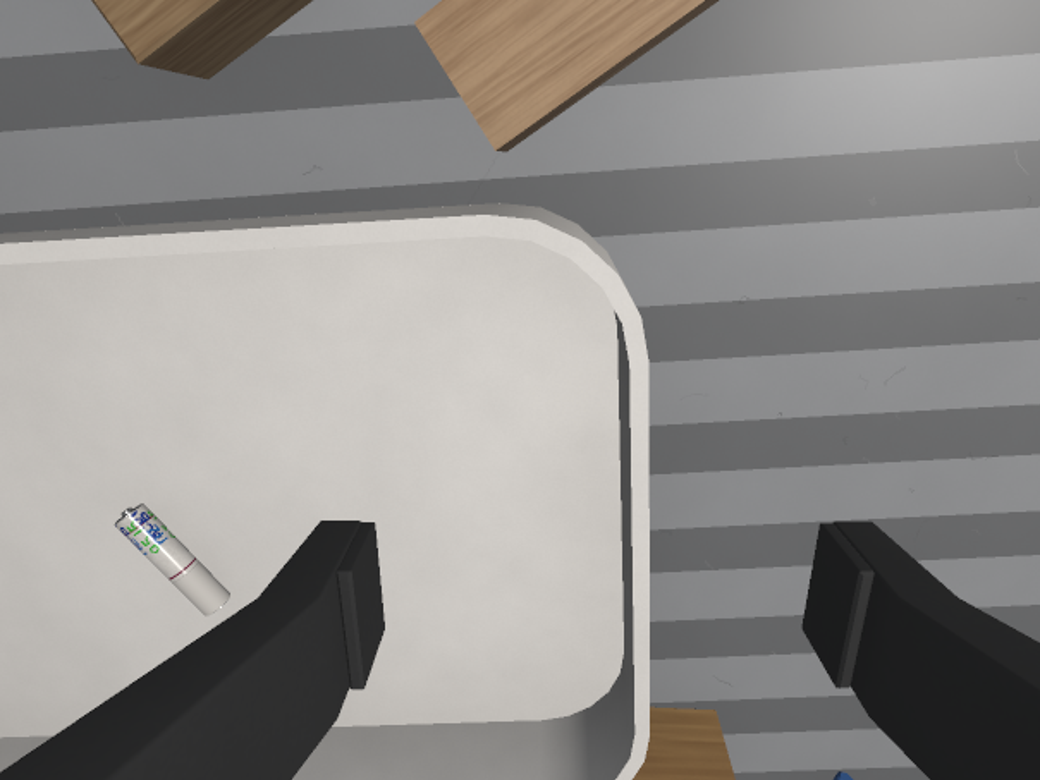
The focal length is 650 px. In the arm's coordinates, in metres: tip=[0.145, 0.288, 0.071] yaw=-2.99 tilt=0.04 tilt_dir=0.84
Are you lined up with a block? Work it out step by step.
Block: at (542, 52)
Going straight down, the gripper lands at: (580, 388)
Error right in the picture ≈ -0.013 m
Error up in the picture ≈ 0.089 m
Picture right, in the arm's axes = (cos(yaw), sin(yaw)) = (cos(-2.99), sin(-2.99)) = (-0.989, -0.151)
Picture up, in the arm's axes = (-sin(yaw), cos(yaw)) = (0.151, -0.989)
Move = error right × picture right + error up × picture up = -0.013 × (-0.989, -0.151) + 0.089 × (0.151, -0.989) = (0.026, -0.086) m
New position = tip + move = (0.145, 0.288) + (0.026, -0.086) = (0.171, 0.202) m
Distance to move = √(0.026² + (-0.086)²) = 0.090 m
Lined up (within 0.02 m)? 0.090 ≥ 0.02, so no
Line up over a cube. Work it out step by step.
Cube: at (681, 773)
Going straight down, the gripper lands at: (580, 388)
Error right in the picture ≈ 0.038 m
Error up in the picture ≈ -0.132 m
Picture right, in the arm's axes = (cos(yaw), sin(yaw)) = (cos(-2.99), sin(-2.99)) = (-0.989, -0.151)
Picture up, in the arm's axes = (-sin(yaw), cos(yaw)) = (0.151, -0.989)
Move = error right × picture right + error up × picture up = 0.038 × (-0.989, -0.151) + (-0.132) × (0.151, -0.989) = (-0.058, 0.125) m
New position = tip + move = (0.145, 0.288) + (-0.058, 0.125) = (0.087, 0.413) m
Distance to move = √((-0.058)² + 0.125²) = 0.138 m
Lined up to begin with (within 0.02 m)? 0.138 ≥ 0.02, so no
